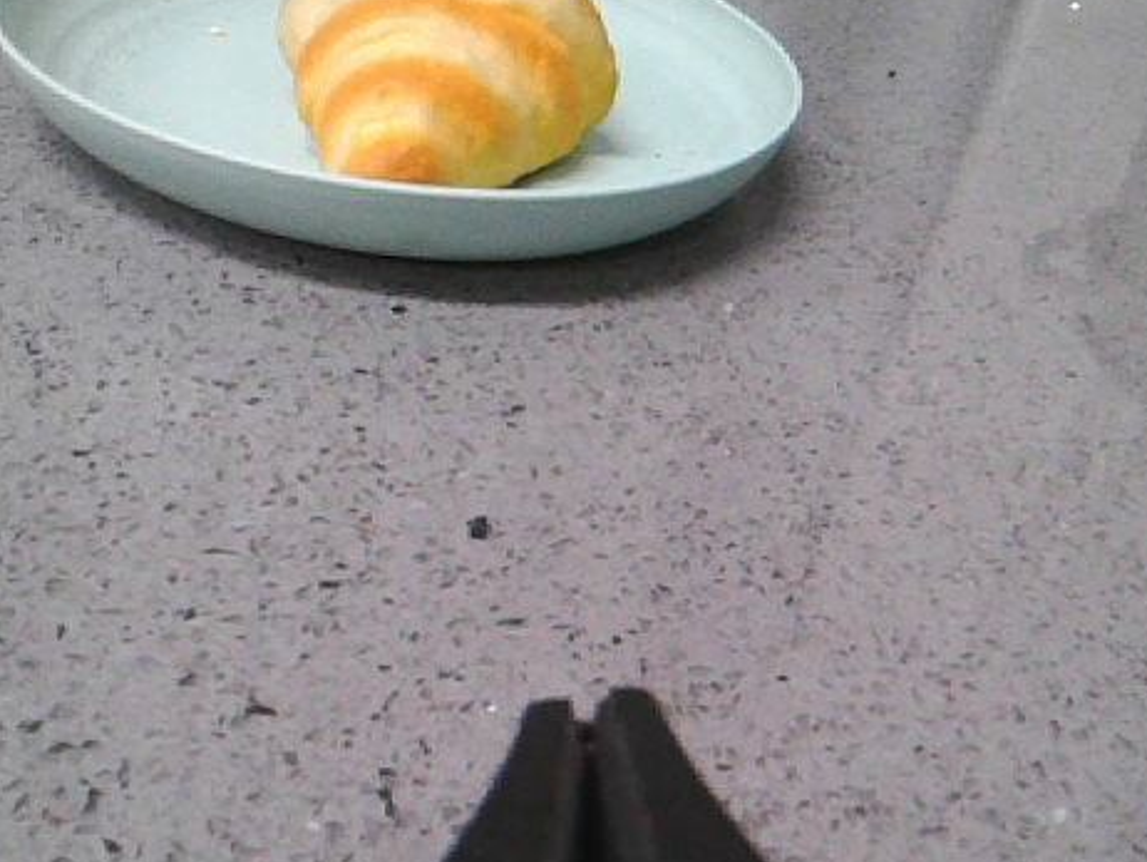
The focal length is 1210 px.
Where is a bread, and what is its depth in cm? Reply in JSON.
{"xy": [445, 53], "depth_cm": 27.3}
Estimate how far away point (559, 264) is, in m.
0.280
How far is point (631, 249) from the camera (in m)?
0.291
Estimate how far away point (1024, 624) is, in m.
0.204
